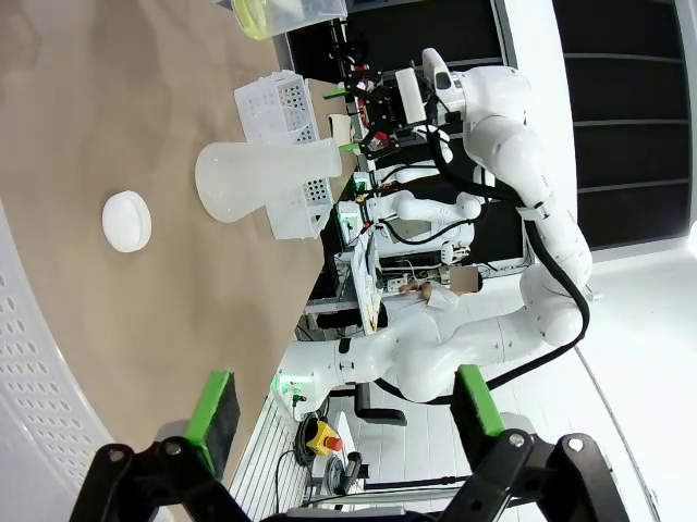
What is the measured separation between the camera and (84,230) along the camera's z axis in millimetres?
256

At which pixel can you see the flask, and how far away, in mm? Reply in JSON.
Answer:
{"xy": [267, 179], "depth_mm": 441}

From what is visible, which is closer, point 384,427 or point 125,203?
point 125,203

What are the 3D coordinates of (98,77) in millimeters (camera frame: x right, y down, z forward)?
(-221, -169, 272)

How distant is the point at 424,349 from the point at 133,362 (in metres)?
0.649

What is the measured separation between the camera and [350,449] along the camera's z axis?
125.6 cm

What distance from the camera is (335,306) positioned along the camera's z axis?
2.177 m

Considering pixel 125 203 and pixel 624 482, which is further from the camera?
pixel 624 482

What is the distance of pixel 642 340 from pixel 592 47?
3047 millimetres

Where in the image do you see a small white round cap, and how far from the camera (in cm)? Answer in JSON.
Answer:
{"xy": [126, 221], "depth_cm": 30.3}

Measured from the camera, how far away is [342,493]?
3.335ft

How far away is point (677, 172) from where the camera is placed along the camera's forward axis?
3.531 meters

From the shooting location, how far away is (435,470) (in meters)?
2.569

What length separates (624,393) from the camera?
2.536m

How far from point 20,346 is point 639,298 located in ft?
15.481

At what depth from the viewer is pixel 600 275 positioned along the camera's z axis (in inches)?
158.71

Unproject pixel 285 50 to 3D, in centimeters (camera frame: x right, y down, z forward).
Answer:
(-66.6, -235.0, 378.7)

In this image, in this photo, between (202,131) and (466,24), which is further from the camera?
(466,24)

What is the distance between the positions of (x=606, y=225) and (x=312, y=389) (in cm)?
462.3
